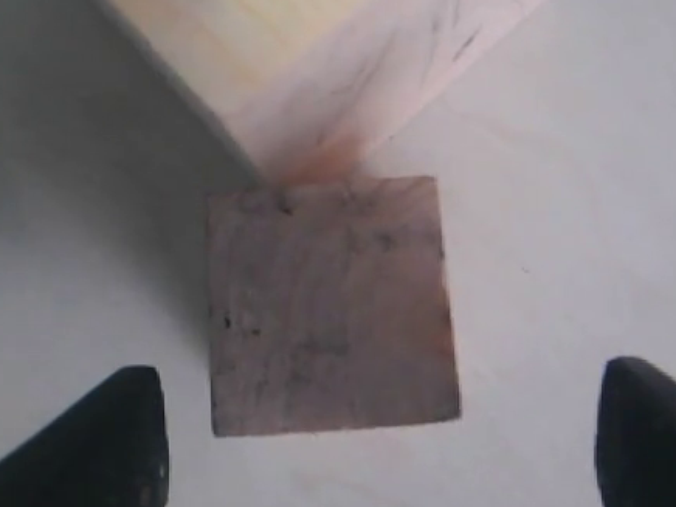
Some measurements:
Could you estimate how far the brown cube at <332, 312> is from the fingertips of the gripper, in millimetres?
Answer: 19 millimetres.
